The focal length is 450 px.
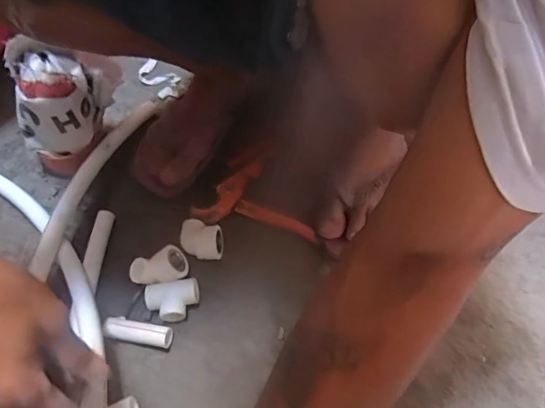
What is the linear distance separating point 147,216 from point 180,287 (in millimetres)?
141

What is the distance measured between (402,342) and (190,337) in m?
0.28

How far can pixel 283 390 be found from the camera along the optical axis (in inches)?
11.31

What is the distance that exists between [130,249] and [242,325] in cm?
17.3

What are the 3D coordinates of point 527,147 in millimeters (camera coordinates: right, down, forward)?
(101, -22, 183)

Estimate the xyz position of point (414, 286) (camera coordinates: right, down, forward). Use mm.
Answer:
(76, 44, 243)

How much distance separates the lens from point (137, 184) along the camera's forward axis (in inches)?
22.90

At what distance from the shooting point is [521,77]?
171 millimetres

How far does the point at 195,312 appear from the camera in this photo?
1.587ft

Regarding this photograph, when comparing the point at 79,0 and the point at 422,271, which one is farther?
the point at 79,0

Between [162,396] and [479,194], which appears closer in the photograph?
[479,194]

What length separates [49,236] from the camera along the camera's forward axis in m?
0.49

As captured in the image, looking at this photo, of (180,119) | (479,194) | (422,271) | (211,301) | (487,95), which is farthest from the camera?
(180,119)

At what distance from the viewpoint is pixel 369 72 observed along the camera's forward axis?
0.23m

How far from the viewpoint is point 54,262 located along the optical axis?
0.48 m

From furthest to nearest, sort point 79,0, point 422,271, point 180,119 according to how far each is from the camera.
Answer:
point 180,119
point 79,0
point 422,271

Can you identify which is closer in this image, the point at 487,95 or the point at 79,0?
the point at 487,95

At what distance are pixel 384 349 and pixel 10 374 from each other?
21.3cm

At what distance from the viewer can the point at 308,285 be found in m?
0.50

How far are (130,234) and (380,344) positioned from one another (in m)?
0.39

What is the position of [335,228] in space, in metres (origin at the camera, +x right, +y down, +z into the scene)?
(0.072, 0.029, 0.520)

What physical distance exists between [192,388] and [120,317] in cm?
10.9

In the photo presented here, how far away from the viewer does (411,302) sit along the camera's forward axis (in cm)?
24.4
